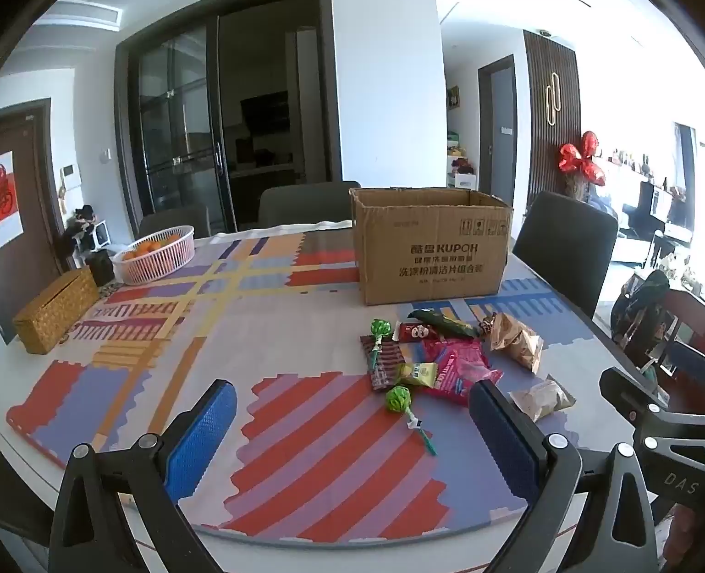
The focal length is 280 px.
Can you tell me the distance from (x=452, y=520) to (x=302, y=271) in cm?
48.2

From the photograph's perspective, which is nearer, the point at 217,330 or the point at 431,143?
the point at 217,330

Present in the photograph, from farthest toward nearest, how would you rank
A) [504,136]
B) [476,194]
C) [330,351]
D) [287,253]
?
[504,136], [287,253], [476,194], [330,351]

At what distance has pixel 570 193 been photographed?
2048 millimetres

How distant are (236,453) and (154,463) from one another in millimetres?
201

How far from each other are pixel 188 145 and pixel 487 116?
3368 mm

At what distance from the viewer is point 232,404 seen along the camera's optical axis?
0.099 m

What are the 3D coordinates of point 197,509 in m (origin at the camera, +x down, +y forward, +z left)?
(0.186, 0.155, 0.132)

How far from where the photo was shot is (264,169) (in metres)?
3.227

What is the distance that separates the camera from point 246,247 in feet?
2.309

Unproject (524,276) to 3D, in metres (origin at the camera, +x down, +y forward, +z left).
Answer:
(-0.024, 0.486, -0.341)

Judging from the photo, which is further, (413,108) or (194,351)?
(413,108)

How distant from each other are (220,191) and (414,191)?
1.547 m

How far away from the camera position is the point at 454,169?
11.515 ft

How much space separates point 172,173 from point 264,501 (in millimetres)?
2044

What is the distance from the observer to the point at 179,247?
60.2 cm

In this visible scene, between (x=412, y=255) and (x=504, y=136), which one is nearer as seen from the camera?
(x=412, y=255)

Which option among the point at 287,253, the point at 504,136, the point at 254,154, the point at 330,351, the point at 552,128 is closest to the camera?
the point at 330,351

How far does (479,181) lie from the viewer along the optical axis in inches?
130.06

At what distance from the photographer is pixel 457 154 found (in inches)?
138.58

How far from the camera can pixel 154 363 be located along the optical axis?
12.61 inches

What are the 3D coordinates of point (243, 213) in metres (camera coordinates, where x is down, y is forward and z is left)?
(-0.980, 3.456, 1.435)

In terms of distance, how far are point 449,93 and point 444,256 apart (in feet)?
15.086
